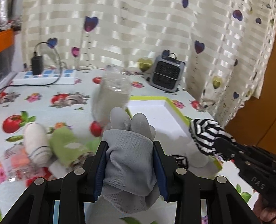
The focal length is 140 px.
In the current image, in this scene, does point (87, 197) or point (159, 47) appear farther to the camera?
point (159, 47)

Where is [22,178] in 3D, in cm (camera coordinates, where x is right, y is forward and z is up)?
(-19.8, 15.5, -12.0)

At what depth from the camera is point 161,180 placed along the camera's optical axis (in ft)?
0.259

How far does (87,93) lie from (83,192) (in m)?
0.394

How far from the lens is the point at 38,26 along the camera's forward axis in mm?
360

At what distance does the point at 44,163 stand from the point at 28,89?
30.5 centimetres

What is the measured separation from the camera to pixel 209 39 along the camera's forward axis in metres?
0.515

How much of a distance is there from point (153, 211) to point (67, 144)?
0.190 metres

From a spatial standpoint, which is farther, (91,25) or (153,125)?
(91,25)

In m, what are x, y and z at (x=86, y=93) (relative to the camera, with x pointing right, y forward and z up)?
(-0.164, 0.416, 0.060)

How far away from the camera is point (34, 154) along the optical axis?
17.4cm

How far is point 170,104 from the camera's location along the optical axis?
0.427 metres

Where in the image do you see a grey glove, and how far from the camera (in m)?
[129, 159], 0.093 m

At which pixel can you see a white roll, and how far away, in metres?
(36, 143), 0.182 metres

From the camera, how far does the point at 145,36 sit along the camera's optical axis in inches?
20.96

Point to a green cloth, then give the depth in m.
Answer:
(64,143), 0.214 m

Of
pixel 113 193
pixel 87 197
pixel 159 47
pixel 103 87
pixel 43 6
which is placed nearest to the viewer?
pixel 87 197

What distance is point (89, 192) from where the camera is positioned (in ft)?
0.203

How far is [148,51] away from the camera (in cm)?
58.3

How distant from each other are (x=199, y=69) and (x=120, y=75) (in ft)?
1.619
